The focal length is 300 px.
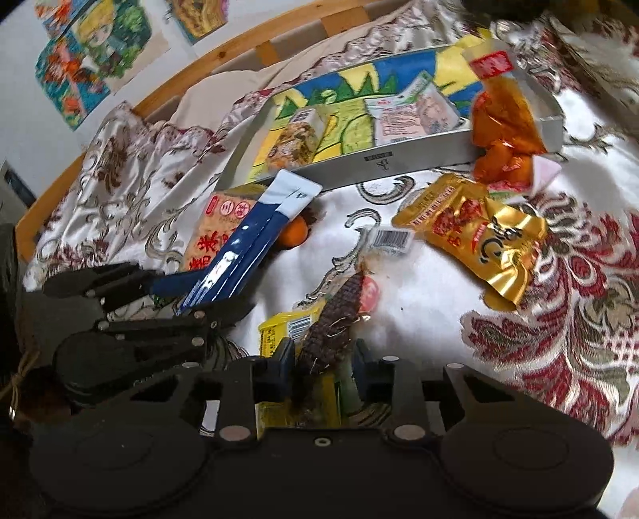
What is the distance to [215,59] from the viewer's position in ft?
2.030

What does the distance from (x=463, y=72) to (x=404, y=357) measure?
382mm

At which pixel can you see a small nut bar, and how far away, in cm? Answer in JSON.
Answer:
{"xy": [296, 136], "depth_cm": 30.5}

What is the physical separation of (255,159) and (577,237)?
1.231 feet

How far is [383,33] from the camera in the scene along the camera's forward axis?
1.530 feet

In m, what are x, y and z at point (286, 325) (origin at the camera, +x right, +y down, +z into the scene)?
(-0.024, 0.033, 0.191)

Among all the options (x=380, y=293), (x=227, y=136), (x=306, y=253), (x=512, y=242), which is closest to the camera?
(x=512, y=242)

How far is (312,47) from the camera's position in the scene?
22.34 inches

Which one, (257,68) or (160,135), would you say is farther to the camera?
(257,68)

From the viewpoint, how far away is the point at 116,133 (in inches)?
21.24

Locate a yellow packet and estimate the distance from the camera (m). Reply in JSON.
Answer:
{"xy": [286, 325], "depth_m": 0.191}

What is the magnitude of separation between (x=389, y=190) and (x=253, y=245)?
4.69 inches

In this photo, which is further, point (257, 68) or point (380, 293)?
point (257, 68)

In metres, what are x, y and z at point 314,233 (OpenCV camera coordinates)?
(-0.008, -0.035, 0.249)

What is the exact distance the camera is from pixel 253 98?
56.0 cm

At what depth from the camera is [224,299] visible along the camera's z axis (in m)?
0.207

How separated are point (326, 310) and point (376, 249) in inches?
2.22

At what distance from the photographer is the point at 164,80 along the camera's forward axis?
2.227ft

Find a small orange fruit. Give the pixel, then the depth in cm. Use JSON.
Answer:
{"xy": [294, 234], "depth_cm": 24.1}

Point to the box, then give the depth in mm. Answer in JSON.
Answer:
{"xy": [419, 160], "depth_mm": 226}

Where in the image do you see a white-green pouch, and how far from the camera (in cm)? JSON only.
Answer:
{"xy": [411, 112], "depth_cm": 28.2}

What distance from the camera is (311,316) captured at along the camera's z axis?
188 mm
